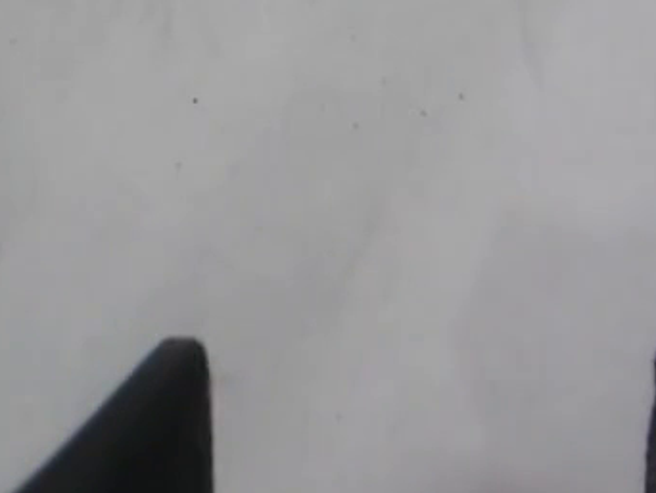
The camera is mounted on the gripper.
depth to pixel (234, 229): 7.9 inches
Euclidean distance pixel (355, 432) to pixel (217, 12): 4.0 inches
distance from camera to pixel (183, 413): 4.3 inches
distance between pixel (79, 457) and pixel (436, 298): 3.6 inches
pixel (355, 432) observed depth: 7.1 inches
pixel (436, 298) depth from viewpoint: 7.0 inches
